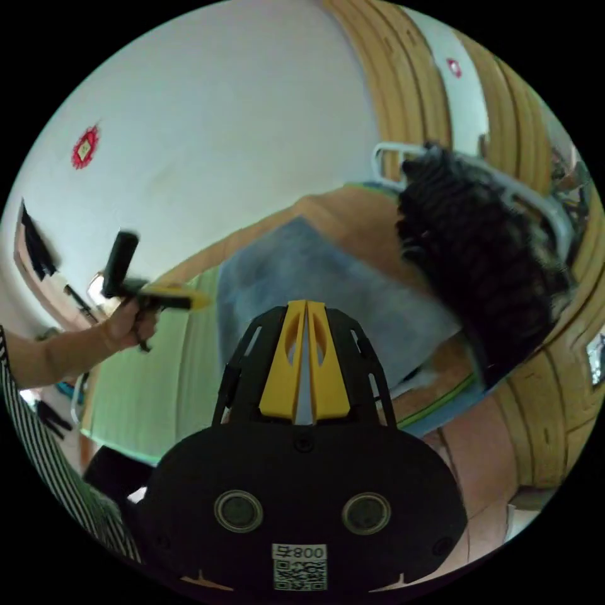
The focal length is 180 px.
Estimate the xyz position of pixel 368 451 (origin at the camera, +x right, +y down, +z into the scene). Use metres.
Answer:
(0.019, 0.044, 0.042)

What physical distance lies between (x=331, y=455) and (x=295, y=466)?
1.1 centimetres

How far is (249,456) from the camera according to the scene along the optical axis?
4.0 cm

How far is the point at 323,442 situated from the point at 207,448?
3.6 cm

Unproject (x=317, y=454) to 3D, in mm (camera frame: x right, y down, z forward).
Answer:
(4, 43, 42)

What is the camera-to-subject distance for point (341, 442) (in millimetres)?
45

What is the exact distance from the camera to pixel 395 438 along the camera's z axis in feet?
0.14

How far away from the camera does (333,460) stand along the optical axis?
0.04 metres

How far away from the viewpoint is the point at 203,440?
42mm

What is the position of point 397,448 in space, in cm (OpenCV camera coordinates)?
(2.9, 4.4, 4.1)

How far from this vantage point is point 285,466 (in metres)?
0.04

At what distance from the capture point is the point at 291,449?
4.3 centimetres

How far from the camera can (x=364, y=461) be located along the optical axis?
39 mm

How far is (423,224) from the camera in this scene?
0.24 meters
